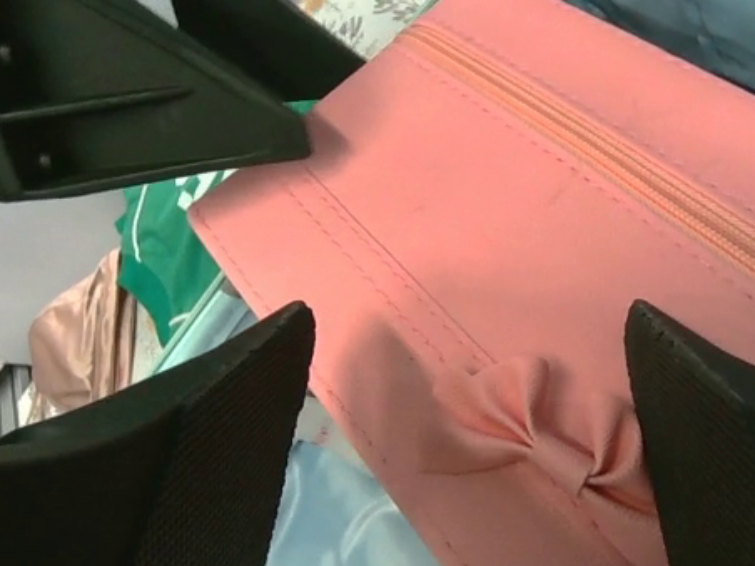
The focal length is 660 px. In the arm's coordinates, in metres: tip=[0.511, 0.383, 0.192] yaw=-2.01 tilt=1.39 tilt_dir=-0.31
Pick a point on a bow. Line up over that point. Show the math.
Bow: at (543, 438)
Going straight down, the gripper lands at: (504, 333)
Gap right in the picture ≈ 0.010 m
Gap up in the picture ≈ -0.026 m
Picture right, in the arm's axes = (cos(yaw), sin(yaw)) = (cos(-2.01), sin(-2.01)) = (-0.425, -0.905)
Picture up, in the arm's axes = (-sin(yaw), cos(yaw)) = (0.905, -0.425)
Move = gap right * picture right + gap up * picture up = 0.010 * (-0.425, -0.905) + (-0.026) * (0.905, -0.425) = (-0.028, 0.002) m
New position = tip + move = (0.511, 0.383) + (-0.028, 0.002) = (0.483, 0.385) m
Length of the move = sqrt((-0.028)^2 + 0.002^2) = 0.028 m
Already lined up (within 0.02 m)? 0.028 >= 0.02, so no
